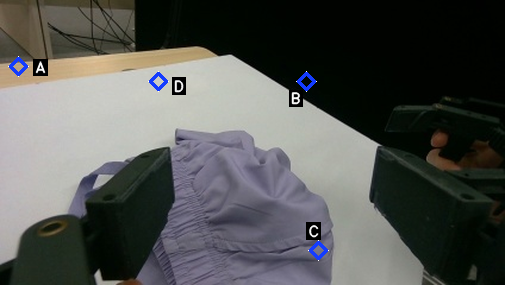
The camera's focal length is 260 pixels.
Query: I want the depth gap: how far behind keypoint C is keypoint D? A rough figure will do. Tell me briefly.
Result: by 243 millimeters
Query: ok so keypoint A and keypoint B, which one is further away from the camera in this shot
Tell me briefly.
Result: Keypoint B lies farther out.
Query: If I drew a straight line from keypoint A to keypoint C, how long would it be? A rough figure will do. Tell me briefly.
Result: I'd say 485 millimeters.
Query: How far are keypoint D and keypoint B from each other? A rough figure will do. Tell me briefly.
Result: roughly 774 millimeters
